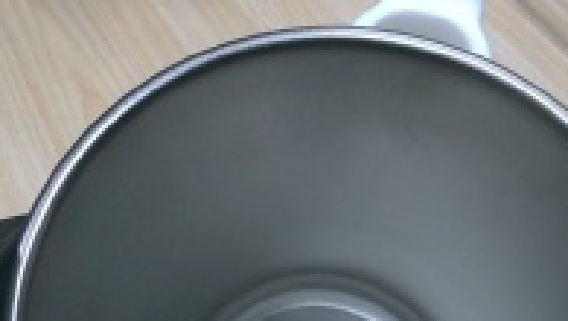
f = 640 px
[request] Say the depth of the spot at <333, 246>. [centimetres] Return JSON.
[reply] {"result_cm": 10}
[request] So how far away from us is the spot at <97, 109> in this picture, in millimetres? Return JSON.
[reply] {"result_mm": 226}
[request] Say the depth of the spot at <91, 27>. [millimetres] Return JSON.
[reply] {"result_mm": 246}
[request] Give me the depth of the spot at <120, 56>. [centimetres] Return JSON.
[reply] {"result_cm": 24}
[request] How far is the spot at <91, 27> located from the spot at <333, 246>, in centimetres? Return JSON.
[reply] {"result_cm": 18}
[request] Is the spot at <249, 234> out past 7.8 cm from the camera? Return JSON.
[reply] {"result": true}
